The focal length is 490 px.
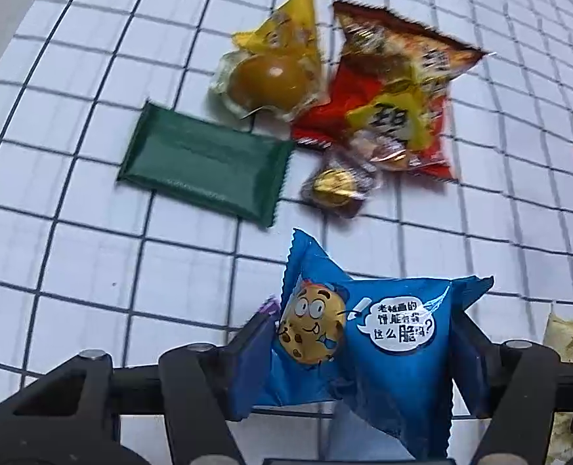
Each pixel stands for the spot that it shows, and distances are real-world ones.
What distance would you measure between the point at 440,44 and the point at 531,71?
198 mm

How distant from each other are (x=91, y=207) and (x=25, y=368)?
0.088 m

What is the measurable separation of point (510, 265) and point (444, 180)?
7.2 centimetres

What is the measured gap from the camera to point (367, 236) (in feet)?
0.910

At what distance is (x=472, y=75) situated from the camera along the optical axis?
14.49 inches

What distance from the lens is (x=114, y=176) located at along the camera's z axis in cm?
24.9

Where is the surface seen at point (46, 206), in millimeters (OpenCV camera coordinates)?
(-124, -11, 232)

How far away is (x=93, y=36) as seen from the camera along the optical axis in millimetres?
281

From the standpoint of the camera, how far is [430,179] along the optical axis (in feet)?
0.997

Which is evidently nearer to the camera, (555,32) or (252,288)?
(252,288)

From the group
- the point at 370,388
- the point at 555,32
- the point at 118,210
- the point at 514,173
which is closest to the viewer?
the point at 370,388

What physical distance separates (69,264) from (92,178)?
0.049 meters

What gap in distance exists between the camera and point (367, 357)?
124 millimetres

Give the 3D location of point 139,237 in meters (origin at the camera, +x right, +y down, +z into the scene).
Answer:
(-0.074, 0.003, 0.241)

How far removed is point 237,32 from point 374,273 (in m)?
0.182

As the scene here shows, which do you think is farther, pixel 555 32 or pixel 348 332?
pixel 555 32

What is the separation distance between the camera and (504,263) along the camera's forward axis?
0.972ft

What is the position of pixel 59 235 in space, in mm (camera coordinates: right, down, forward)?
(-114, 3, 228)

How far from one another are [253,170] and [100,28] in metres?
0.146

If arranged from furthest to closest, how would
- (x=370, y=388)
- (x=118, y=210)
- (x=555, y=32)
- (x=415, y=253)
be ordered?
(x=555, y=32)
(x=415, y=253)
(x=118, y=210)
(x=370, y=388)

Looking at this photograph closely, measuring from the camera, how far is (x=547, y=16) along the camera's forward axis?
46.3cm

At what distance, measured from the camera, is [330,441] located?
0.221m

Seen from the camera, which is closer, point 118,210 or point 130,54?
point 118,210
